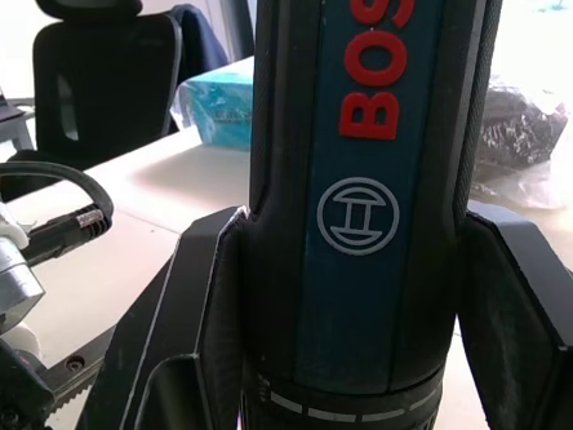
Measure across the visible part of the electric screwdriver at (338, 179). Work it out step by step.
Physical span ≈ 3.2 cm
Edges: (251, 175), (468, 187)
Span in pixels = sqrt((468 - 251)^2 + (187 - 175)^2) = 217 px
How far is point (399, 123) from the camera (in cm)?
6.7
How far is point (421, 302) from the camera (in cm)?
7.6
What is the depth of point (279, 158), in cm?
7.2
